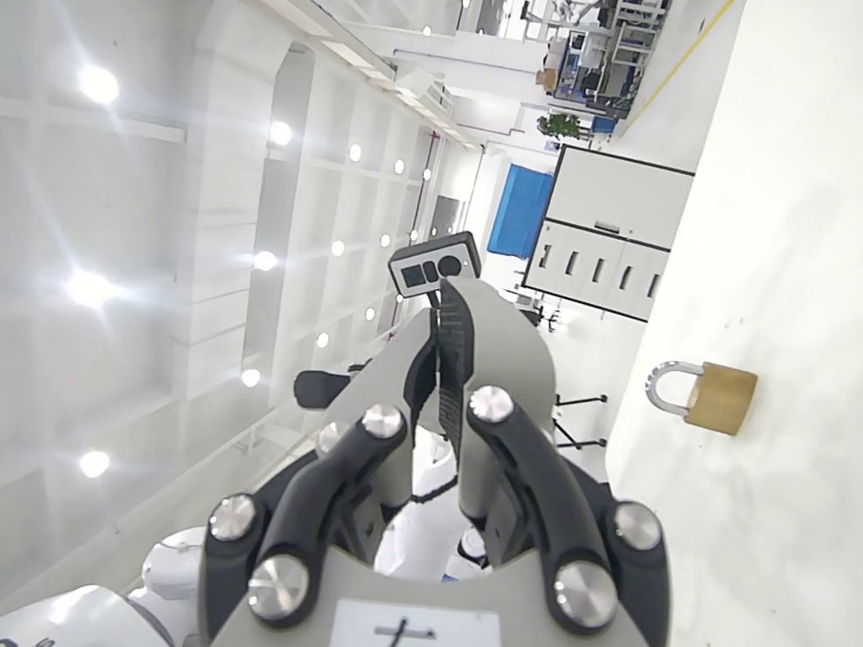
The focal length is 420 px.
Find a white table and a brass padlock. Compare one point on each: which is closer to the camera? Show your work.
White table: at (827, 234), depth ≈ 24.6 cm
Brass padlock: at (714, 398), depth ≈ 29.6 cm
Compare the depths: 24.6 < 29.6
Answer: white table
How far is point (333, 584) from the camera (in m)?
0.069
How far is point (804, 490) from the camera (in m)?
0.212
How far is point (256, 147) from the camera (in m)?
4.479
